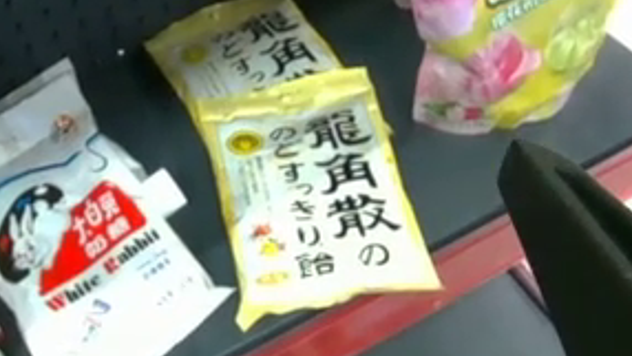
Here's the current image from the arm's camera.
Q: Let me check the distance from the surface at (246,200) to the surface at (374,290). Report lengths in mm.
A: 106
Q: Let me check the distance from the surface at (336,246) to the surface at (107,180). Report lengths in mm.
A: 163
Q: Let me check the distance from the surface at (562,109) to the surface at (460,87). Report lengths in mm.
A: 98
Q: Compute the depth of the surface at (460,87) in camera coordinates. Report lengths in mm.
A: 548
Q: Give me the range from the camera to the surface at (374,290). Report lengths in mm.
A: 488
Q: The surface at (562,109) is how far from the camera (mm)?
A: 600
